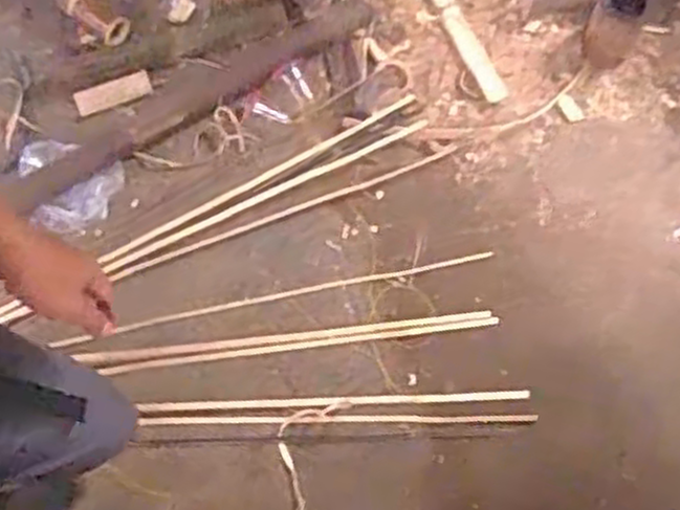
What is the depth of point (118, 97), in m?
1.620
